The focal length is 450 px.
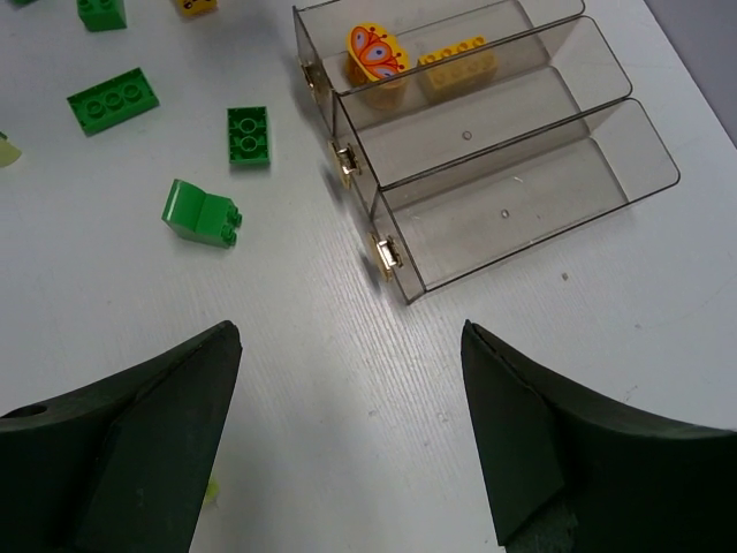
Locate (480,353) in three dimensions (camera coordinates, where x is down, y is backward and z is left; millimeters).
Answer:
(19, -124, -31)

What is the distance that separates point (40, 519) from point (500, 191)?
1.256 feet

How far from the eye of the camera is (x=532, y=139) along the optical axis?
0.346m

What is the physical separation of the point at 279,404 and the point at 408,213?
18.6 centimetres

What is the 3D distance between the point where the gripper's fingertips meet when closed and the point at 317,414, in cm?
21.2

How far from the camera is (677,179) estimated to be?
0.343 metres

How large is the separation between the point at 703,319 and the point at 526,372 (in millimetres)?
381

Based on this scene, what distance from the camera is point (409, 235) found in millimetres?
377

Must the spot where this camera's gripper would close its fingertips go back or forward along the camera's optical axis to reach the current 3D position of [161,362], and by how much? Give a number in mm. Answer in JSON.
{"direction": "back", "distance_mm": 45}

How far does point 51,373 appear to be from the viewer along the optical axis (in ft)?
1.086

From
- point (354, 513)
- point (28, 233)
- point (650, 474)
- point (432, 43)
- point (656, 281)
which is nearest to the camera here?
point (650, 474)

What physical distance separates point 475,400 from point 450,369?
0.232 meters

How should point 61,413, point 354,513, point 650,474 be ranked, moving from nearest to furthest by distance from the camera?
point 650,474, point 61,413, point 354,513

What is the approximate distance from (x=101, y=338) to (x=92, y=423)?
12.31 inches

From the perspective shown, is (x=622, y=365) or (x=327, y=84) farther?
(x=622, y=365)

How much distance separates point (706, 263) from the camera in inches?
15.57

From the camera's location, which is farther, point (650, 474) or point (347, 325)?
point (347, 325)

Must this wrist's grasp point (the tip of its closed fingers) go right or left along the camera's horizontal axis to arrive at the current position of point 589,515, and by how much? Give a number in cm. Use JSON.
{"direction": "right", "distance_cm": 3.9}

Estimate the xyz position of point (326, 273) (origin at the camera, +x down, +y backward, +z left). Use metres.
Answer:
(-0.008, -0.365, 0.034)

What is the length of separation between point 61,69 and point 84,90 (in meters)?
0.028

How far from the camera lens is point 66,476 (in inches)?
2.53

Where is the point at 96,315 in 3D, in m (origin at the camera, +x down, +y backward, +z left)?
(0.024, -0.343, 0.209)

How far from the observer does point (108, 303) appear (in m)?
0.345

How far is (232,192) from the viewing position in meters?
0.371

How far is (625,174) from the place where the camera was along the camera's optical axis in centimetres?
39.9

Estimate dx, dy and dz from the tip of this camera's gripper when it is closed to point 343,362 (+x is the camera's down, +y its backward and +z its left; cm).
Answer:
(4.5, -20.2, 1.3)

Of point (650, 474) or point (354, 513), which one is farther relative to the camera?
point (354, 513)
